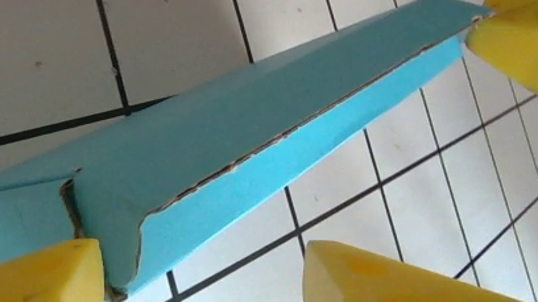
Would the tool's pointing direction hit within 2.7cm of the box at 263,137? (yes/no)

yes

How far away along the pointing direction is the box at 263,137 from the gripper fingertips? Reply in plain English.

Around 4.1cm to go.

